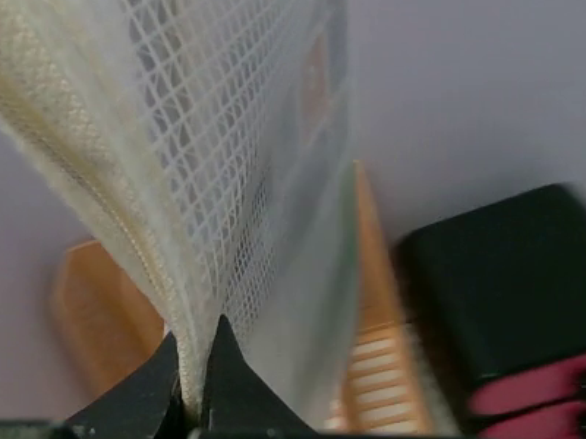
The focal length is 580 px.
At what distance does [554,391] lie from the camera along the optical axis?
0.493 meters

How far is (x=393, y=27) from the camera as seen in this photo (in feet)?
1.664

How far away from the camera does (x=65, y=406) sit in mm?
542

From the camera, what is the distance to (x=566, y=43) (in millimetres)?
529

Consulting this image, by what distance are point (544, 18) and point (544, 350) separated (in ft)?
0.905

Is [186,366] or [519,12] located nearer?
[186,366]

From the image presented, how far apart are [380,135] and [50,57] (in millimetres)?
511

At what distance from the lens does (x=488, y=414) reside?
51.3 centimetres

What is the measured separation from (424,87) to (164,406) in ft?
1.652

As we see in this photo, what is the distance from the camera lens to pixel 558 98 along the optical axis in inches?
22.14

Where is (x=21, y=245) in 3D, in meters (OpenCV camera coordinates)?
(-0.268, 0.025, 0.539)

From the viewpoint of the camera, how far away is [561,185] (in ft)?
2.000

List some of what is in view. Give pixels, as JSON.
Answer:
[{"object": "pouch", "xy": [230, 122]}]

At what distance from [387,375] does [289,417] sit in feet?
2.035

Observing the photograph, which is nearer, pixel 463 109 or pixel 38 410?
pixel 38 410

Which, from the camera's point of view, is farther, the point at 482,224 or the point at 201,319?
the point at 482,224

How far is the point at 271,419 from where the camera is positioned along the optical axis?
0.080 meters

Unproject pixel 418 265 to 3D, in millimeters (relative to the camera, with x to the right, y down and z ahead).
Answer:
(129, 49, 616)
